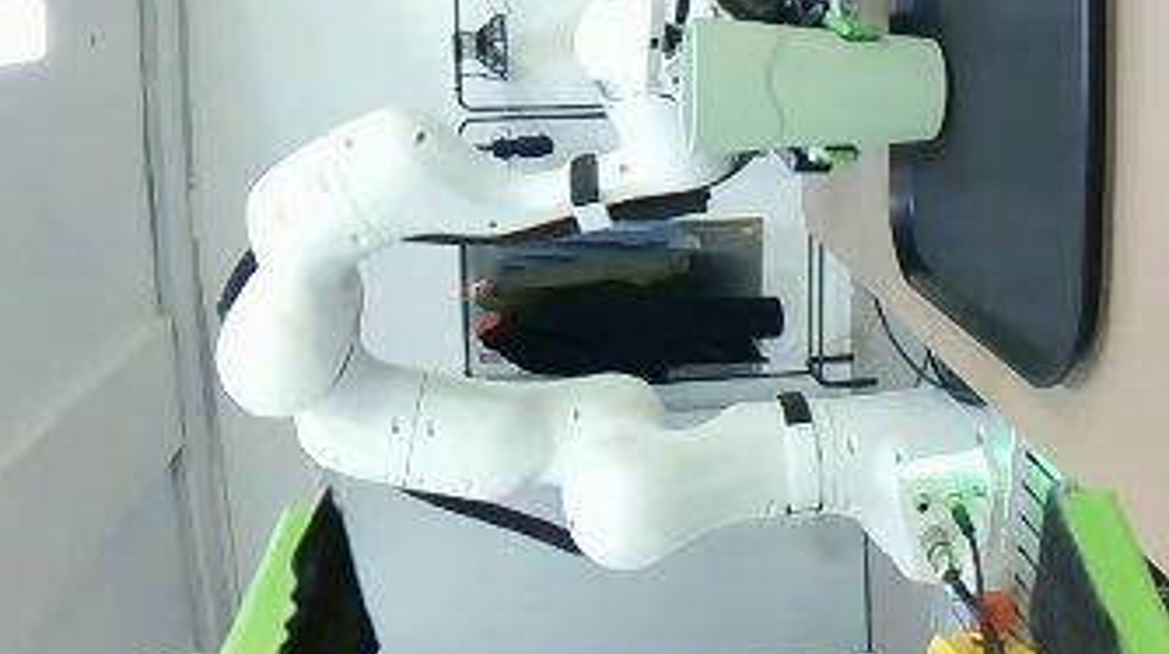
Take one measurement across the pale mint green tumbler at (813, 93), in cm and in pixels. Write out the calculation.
Physical size ≈ 7.1 cm
Edges: (813, 29), (813, 145)
Apparent size = 145 - 29 = 116 px
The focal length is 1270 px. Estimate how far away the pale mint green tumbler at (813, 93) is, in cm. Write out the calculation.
Distance = focal length * physical size / apparent size = 1270 * 7.1 / 116 = 77.7 cm
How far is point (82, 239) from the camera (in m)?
3.40
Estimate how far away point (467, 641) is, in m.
4.48
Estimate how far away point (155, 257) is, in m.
4.06
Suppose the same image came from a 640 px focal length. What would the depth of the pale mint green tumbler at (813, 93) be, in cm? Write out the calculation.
Distance = focal length * physical size / apparent size = 640 * 7.1 / 116 = 39.2 cm
